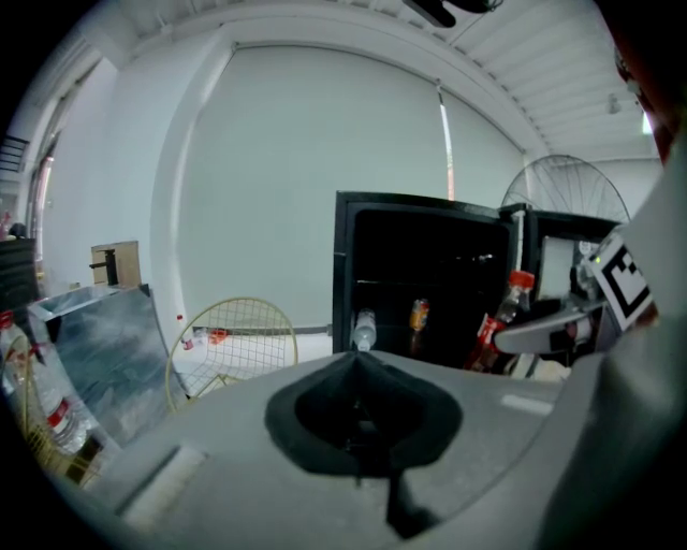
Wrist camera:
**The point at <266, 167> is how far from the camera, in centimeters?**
71.3 cm

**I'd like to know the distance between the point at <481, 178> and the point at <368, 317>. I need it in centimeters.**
161.4 cm

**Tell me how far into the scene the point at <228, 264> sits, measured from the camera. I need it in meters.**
0.743 m

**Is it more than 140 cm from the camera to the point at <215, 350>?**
No

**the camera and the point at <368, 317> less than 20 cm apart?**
No

